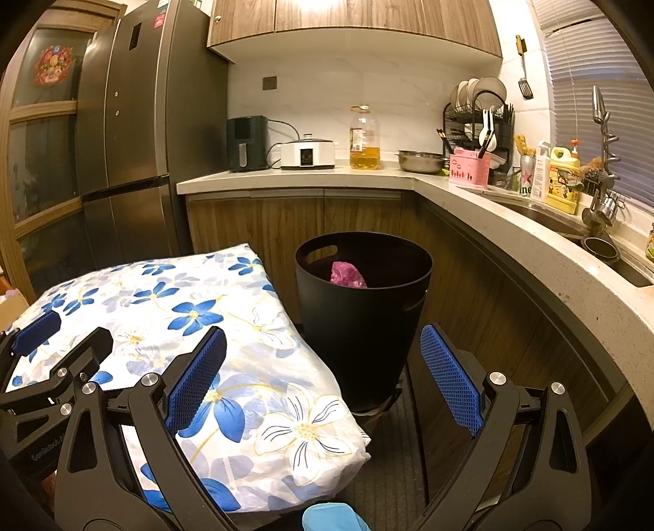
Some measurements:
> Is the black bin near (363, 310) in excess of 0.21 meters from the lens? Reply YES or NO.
YES.
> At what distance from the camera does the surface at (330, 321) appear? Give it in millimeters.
Roughly 337 millimeters.
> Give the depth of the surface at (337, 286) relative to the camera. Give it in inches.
The surface at (337, 286) sits about 12.0 inches away.
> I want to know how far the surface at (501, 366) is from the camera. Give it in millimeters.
Somewhere near 310 millimeters.
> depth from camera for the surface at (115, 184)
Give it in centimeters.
Depth: 79.6 centimeters.
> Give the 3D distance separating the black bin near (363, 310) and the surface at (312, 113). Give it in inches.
Close to 52.1 inches.
